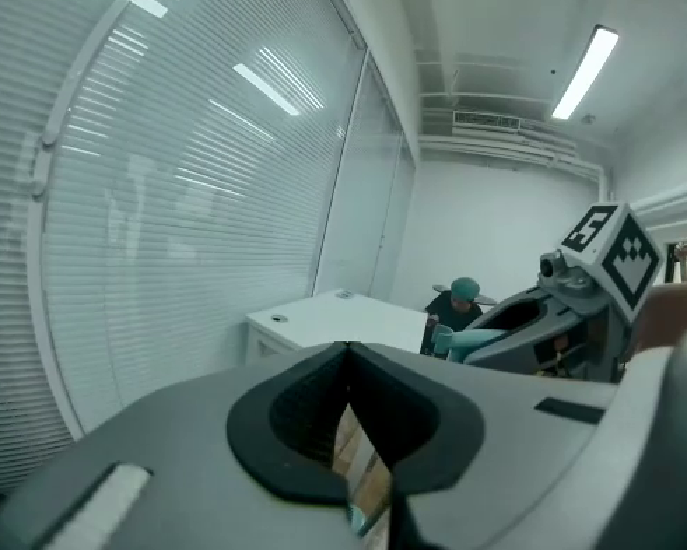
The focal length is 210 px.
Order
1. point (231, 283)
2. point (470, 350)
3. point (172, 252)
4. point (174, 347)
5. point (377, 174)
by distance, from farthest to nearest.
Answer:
point (377, 174)
point (231, 283)
point (174, 347)
point (172, 252)
point (470, 350)

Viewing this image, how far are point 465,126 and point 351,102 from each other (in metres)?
2.194

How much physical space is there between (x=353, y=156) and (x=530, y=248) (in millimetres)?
2966

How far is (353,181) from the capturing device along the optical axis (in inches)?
49.70

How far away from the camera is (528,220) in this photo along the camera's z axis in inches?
95.88

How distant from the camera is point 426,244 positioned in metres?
2.994

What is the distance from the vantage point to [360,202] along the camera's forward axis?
4.706ft

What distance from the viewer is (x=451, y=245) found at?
2.872 m

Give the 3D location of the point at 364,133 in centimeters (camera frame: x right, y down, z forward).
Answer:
(14.8, -94.9, 122.3)

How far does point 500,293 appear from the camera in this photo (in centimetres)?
266.6

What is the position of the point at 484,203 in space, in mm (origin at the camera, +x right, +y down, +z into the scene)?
(2101, -991, 2660)

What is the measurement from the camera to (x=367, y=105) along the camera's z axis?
3.784 feet

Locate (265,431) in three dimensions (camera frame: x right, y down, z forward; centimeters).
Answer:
(-2.3, 4.8, 5.6)

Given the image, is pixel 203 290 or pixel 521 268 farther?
pixel 521 268

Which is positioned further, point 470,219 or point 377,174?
point 470,219

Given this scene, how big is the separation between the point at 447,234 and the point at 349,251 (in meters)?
2.091

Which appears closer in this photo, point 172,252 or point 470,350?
point 470,350

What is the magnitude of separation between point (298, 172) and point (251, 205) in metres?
0.282

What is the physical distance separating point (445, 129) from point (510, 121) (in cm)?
98.1

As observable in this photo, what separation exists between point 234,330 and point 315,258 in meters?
0.553

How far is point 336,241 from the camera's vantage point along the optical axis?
1.276 meters

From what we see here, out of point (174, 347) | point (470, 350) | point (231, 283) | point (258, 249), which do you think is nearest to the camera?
point (470, 350)

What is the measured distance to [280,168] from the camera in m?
0.742
